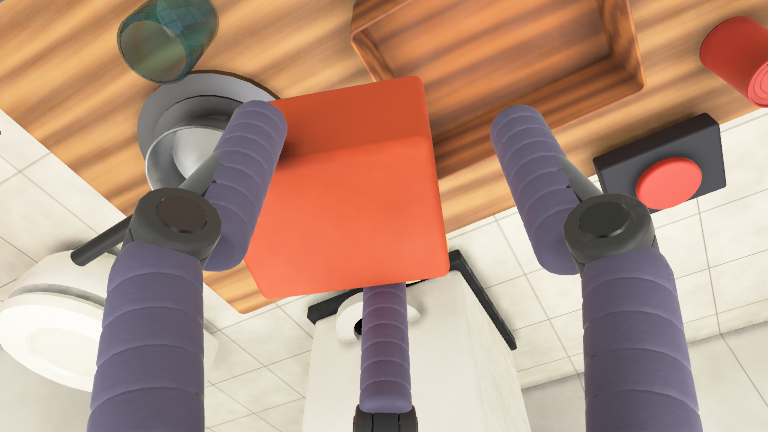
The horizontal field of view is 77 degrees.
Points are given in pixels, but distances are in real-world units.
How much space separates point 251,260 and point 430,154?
6.1 cm

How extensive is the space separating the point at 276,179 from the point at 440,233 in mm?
47

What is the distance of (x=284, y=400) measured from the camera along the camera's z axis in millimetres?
2337

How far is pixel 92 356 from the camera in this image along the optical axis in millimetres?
1580

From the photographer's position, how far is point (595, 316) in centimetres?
7.3

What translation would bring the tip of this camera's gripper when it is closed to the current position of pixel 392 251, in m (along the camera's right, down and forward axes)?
(0.001, 0.013, 0.009)

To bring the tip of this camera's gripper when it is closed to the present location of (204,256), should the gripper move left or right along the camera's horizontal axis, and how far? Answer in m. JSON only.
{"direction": "left", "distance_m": 0.031}

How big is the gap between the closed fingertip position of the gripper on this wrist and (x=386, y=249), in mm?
15

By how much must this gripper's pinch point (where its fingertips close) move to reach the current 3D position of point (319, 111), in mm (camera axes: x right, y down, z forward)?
(-19, -27, 8)

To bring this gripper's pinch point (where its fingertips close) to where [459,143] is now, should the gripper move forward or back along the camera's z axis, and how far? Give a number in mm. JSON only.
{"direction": "forward", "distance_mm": 411}

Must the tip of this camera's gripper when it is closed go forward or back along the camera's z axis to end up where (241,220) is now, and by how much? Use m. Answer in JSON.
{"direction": "back", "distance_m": 0.041}

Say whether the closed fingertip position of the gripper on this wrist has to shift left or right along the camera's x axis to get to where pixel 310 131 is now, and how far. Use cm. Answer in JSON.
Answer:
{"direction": "left", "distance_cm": 2.1}

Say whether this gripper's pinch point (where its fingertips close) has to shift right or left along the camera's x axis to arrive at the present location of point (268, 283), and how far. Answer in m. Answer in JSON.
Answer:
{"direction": "left", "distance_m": 0.036}

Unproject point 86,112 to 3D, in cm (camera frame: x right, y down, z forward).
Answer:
(-34.4, -12.0, 55.9)

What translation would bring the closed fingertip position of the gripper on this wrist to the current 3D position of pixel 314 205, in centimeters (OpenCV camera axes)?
(-1.9, 0.0, -0.2)

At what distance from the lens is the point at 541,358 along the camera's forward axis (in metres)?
2.13

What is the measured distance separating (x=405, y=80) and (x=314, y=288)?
68 mm

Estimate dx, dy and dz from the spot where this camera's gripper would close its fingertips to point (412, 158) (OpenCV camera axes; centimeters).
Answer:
(0.6, -1.1, -1.1)

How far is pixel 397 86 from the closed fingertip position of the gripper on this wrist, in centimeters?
3.7

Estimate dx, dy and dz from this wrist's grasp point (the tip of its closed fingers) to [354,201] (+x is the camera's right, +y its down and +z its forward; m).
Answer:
(-0.009, -0.001, -0.003)
